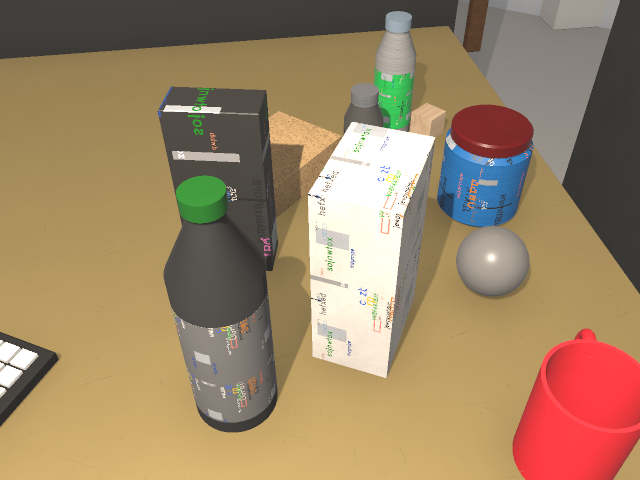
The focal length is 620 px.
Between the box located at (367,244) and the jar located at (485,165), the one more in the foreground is the box.
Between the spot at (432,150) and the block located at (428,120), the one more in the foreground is the spot at (432,150).
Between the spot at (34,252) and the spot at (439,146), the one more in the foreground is the spot at (34,252).
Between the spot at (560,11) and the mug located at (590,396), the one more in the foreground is the mug located at (590,396).
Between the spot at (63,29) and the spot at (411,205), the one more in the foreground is the spot at (411,205).
